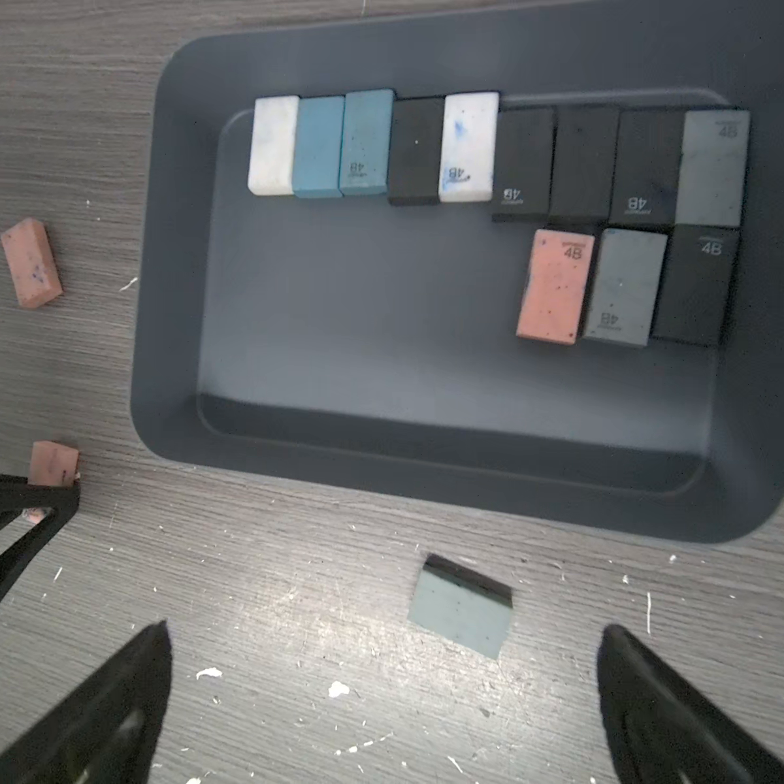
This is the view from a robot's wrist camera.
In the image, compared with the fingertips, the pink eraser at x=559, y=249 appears higher.
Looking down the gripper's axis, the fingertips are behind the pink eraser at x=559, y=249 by 13.6 cm.
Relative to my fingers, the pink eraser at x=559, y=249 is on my right.
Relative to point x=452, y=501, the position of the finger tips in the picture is lower.
